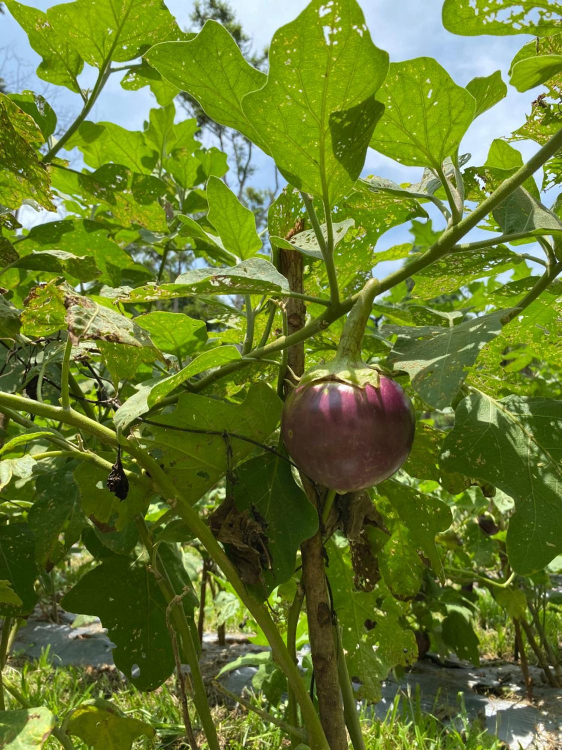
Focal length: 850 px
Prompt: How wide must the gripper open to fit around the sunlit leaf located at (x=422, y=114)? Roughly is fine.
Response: 8 cm.

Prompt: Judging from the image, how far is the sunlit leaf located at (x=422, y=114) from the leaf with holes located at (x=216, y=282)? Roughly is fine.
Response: 19 cm.

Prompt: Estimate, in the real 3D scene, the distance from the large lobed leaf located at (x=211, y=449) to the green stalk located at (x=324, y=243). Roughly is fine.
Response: 20 cm.

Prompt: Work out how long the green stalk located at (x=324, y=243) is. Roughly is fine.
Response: 8 cm.

